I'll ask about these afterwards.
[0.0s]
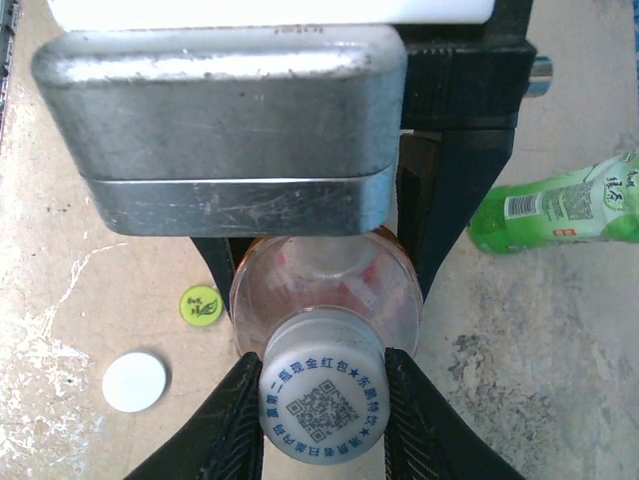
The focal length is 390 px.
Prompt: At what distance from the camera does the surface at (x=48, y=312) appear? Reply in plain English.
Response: Looking through the camera, the surface at (x=48, y=312) is about 10.0 inches away.

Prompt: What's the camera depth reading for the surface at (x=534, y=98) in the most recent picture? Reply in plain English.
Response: As far as I can tell, the surface at (x=534, y=98) in the most recent picture is 18.0 inches from the camera.

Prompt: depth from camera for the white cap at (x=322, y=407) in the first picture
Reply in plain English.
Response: The distance from the camera to the white cap at (x=322, y=407) in the first picture comes out to 3.3 inches.

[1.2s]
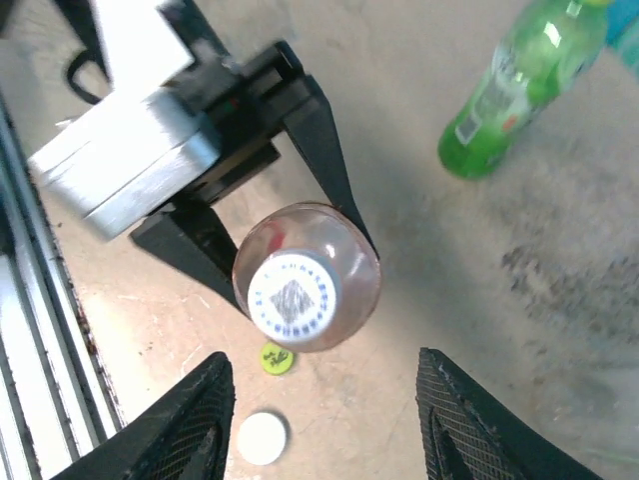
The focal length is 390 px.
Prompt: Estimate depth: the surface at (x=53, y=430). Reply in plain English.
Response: Measured from the camera, the surface at (x=53, y=430) is 12.4 inches away.

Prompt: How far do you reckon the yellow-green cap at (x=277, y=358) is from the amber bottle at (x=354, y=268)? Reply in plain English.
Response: The yellow-green cap at (x=277, y=358) and the amber bottle at (x=354, y=268) are 8.2 inches apart.

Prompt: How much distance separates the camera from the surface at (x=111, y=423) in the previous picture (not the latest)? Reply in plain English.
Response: The camera sees the surface at (x=111, y=423) in the previous picture (not the latest) at a depth of 10.3 inches.

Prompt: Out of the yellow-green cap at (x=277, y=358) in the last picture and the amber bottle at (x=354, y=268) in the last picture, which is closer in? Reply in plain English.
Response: Of the yellow-green cap at (x=277, y=358) in the last picture and the amber bottle at (x=354, y=268) in the last picture, the lower depth value goes to the amber bottle.

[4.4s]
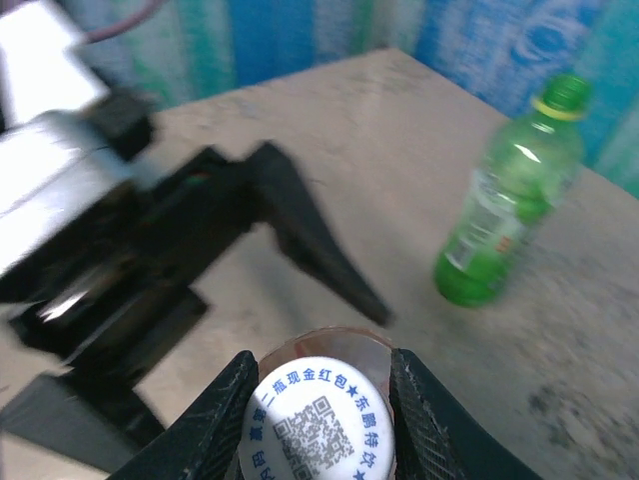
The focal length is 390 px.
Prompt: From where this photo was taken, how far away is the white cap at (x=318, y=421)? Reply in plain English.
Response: The distance between the lens and the white cap at (x=318, y=421) is 2.9 inches.

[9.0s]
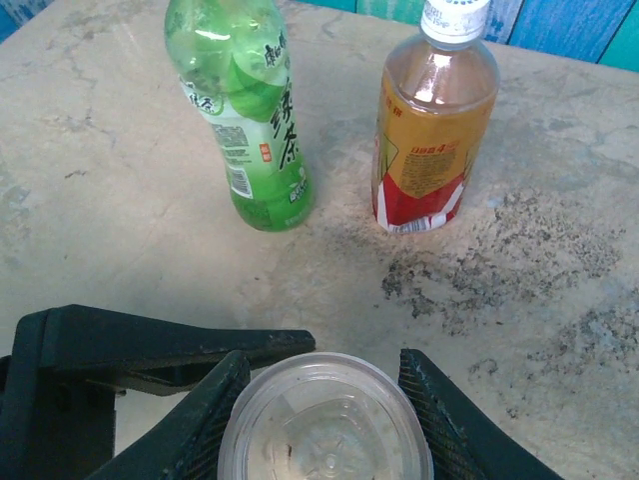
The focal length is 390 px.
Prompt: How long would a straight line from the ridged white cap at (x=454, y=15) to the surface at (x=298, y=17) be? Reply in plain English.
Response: The surface at (x=298, y=17) lies at a distance from the ridged white cap at (x=454, y=15) of about 14.4 inches.

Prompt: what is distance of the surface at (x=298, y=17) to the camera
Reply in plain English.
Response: In this image, the depth of the surface at (x=298, y=17) is roughly 19.2 inches.

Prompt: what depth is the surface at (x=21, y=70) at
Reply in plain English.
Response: In this image, the depth of the surface at (x=21, y=70) is roughly 18.9 inches.

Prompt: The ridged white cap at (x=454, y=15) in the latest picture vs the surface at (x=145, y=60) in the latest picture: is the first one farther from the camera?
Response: no

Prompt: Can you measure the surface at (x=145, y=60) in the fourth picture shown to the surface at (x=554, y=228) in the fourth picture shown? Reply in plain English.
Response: The actual distance between the surface at (x=145, y=60) in the fourth picture shown and the surface at (x=554, y=228) in the fourth picture shown is close to 18.8 inches.

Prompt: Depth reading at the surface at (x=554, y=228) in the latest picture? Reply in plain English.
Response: The image puts the surface at (x=554, y=228) in the latest picture at a depth of 12.6 inches.

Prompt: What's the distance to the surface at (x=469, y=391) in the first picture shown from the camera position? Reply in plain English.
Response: Relative to the camera, the surface at (x=469, y=391) in the first picture shown sits at a depth of 15.0 inches.

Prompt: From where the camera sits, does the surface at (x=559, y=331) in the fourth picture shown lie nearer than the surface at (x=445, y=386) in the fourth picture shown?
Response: no

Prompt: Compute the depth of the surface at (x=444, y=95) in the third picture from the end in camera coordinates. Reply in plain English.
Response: The camera depth at the surface at (x=444, y=95) in the third picture from the end is 18.5 inches.

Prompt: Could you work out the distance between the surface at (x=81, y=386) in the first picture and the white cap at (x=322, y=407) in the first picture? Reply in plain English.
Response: Between the surface at (x=81, y=386) in the first picture and the white cap at (x=322, y=407) in the first picture, the distance is 9.6 inches.

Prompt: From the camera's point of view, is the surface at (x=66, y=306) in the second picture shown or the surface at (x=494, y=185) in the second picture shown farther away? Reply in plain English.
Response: Between the surface at (x=494, y=185) in the second picture shown and the surface at (x=66, y=306) in the second picture shown, the one lying at greater depth is the surface at (x=494, y=185) in the second picture shown.

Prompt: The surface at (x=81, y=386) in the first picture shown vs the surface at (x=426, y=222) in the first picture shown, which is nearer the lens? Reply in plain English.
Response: Of the surface at (x=81, y=386) in the first picture shown and the surface at (x=426, y=222) in the first picture shown, nearest the camera position is the surface at (x=426, y=222) in the first picture shown.

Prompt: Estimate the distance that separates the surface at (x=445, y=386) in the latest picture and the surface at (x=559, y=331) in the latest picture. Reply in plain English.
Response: The distance from the surface at (x=445, y=386) in the latest picture to the surface at (x=559, y=331) in the latest picture is 10.3 inches.

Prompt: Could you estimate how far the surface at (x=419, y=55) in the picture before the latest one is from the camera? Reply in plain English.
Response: Looking through the camera, the surface at (x=419, y=55) in the picture before the latest one is about 28.9 inches away.

